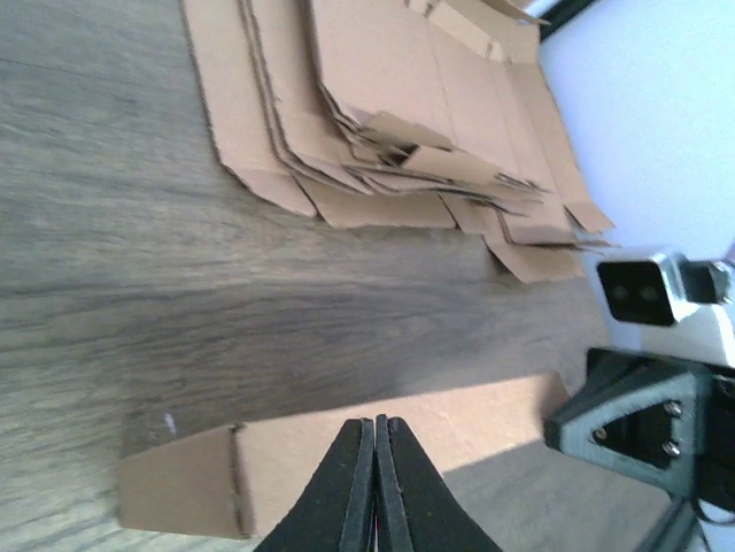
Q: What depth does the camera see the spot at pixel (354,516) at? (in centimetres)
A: The spot at pixel (354,516) sits about 5.8 centimetres away.
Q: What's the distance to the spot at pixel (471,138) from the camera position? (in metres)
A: I'd say 0.529 metres.
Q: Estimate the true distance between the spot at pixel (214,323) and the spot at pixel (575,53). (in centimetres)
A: Close to 73.5 centimetres.
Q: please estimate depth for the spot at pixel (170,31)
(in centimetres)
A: I'd estimate 32.7 centimetres.
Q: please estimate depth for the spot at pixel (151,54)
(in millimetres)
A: The depth is 309 millimetres.
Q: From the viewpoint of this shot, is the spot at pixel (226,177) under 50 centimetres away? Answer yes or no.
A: Yes
